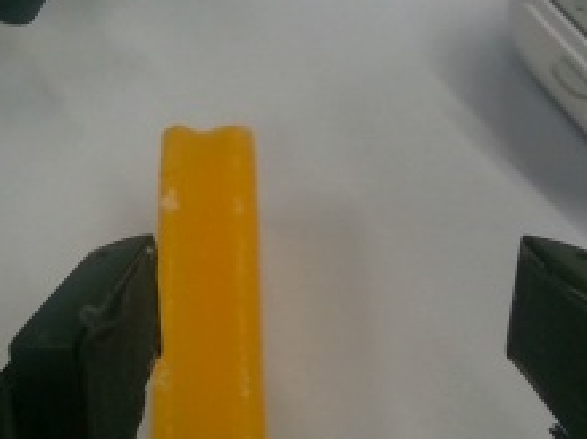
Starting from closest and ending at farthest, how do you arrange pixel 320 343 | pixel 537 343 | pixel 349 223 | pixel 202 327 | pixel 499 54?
pixel 537 343 < pixel 202 327 < pixel 320 343 < pixel 349 223 < pixel 499 54

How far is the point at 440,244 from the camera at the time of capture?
9.37 inches

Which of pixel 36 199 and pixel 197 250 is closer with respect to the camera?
pixel 197 250

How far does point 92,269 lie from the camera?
0.087 metres

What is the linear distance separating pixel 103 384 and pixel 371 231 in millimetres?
178

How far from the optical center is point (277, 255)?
0.235 m

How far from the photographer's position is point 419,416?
20.8 cm

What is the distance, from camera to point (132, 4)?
0.293 metres

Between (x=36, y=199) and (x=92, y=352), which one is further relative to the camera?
(x=36, y=199)

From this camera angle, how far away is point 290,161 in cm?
25.4

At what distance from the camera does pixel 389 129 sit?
0.861ft

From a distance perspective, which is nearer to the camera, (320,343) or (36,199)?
(320,343)

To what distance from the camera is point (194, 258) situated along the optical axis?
0.526 ft

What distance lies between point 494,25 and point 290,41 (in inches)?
3.97

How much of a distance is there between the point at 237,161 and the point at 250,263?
3.3cm

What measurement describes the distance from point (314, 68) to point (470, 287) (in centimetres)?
12.4

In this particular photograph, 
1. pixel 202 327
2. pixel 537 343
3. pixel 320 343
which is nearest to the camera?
pixel 537 343

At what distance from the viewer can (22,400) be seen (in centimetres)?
6.7

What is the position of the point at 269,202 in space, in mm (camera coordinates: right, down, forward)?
(-10, -7, 246)

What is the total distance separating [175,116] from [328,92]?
70mm

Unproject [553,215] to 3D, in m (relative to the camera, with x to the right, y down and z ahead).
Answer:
(0.109, -0.001, 0.245)

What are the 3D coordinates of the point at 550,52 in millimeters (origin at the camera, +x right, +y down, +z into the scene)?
(98, -64, 226)

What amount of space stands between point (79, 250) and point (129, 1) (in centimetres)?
13.6
